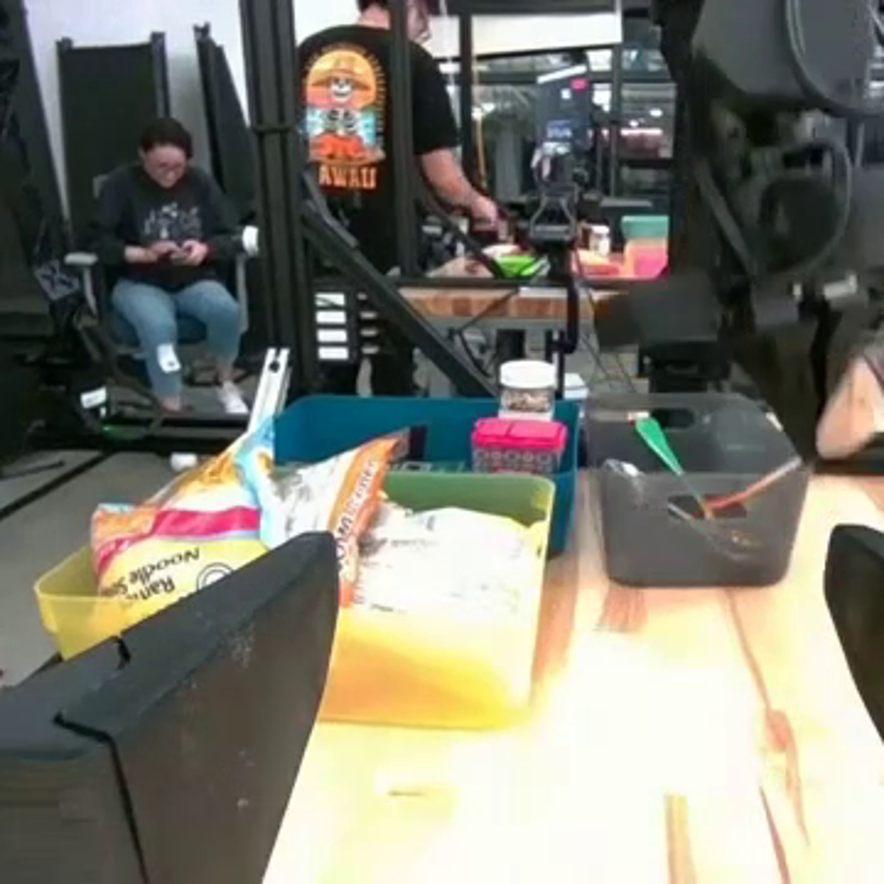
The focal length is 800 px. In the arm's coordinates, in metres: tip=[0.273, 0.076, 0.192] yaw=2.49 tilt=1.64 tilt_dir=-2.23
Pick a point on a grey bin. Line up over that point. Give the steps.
Grey bin: pixel (691, 514)
Where the gripper would land: below the picture
Offset right in the picture ≈ 0.084 m
Offset up in the picture ≈ 0.355 m
Picture right, in the arm's axes = (cos(yaw), sin(yaw)) = (cos(2.49), sin(2.49)) = (-0.795, 0.606)
Picture up, in the arm's axes = (-sin(yaw), cos(yaw)) = (-0.606, -0.795)
Move = offset right · picture right + offset up · picture up = 0.084 · (-0.795, 0.606) + 0.355 · (-0.606, -0.795) = (-0.282, -0.231) m
Goal = tip + move = (0.273, 0.076) + (-0.282, -0.231) = (-0.009, -0.155) m
Length of the move = √((-0.282)² + (-0.231)²) = 0.365 m
Lined up to begin with (within 0.02 m)? 0.365 ≥ 0.02, so no
